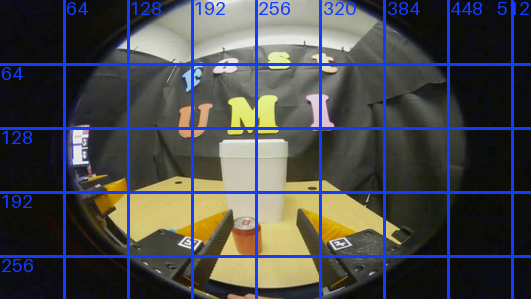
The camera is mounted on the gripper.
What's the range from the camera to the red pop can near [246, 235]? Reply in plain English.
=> 22.8 centimeters or so.
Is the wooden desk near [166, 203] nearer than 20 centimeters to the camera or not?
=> no
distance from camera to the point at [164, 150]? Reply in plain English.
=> It's 88.5 centimeters away.
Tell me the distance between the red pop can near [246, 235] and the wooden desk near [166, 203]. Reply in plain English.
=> The distance is about 50.5 centimeters.
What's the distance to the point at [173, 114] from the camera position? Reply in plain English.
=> Depth: 88.1 centimeters.
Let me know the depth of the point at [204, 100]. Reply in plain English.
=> I'd estimate 89.2 centimeters.
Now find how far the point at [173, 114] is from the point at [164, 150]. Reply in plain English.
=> My estimate is 36.0 centimeters.
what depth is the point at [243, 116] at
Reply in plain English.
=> 86.4 centimeters from the camera.
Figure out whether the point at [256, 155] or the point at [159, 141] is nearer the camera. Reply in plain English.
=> The point at [256, 155].
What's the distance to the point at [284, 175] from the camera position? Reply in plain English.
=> 37.5 centimeters.
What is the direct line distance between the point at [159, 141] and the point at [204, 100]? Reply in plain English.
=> Just about 57.3 centimeters.
